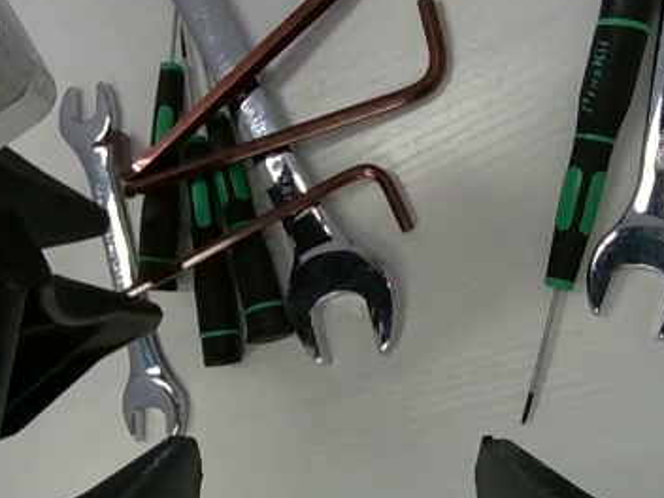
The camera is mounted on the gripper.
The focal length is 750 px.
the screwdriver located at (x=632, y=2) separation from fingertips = 17.1 centimetres
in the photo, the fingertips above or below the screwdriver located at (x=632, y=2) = below
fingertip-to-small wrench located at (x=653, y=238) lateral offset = 10.0 centimetres to the right
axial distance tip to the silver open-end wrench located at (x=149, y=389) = 12.5 centimetres
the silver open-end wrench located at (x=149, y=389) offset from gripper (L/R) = 8.4 centimetres to the left
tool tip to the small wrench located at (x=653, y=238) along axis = 9.9 centimetres
